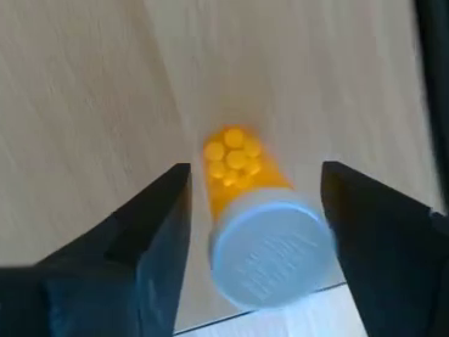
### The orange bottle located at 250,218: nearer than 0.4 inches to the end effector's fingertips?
No

